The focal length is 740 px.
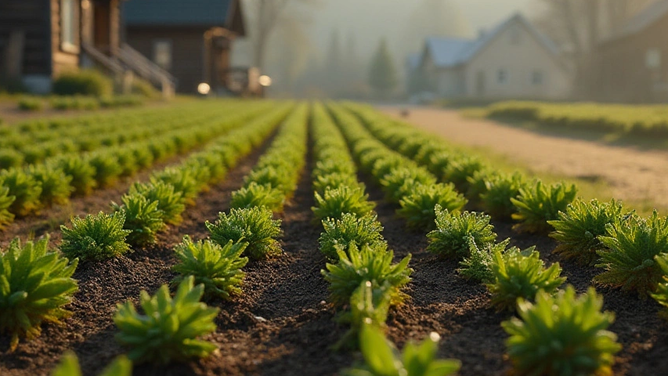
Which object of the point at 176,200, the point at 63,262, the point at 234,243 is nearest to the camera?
the point at 63,262

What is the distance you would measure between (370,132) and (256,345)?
41.2 ft

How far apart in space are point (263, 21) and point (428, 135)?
152ft

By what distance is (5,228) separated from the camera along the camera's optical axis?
233 inches

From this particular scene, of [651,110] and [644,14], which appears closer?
[651,110]

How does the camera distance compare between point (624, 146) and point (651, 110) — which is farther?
point (651, 110)

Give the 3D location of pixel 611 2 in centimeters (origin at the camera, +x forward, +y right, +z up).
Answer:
(6386, 2395, 1599)

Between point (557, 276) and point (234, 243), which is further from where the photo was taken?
point (234, 243)

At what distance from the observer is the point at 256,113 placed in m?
21.5

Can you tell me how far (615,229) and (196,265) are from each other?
2.35 m

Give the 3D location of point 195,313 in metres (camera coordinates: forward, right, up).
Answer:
(3.18, -0.59, -0.54)

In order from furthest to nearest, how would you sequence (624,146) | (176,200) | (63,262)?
(624,146) → (176,200) → (63,262)

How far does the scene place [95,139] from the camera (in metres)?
10.7

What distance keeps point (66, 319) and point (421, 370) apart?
214cm

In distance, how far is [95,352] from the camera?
3418 mm

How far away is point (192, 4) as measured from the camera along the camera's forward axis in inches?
1344

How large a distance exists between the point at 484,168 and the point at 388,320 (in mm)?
4375

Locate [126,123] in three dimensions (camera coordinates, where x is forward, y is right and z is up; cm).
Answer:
(1378, -381, 118)

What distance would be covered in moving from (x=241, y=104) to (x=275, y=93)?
50746mm

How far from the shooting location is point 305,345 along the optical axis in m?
3.49

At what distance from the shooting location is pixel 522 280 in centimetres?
369

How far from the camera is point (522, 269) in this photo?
12.1 feet

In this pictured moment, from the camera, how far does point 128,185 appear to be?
335 inches
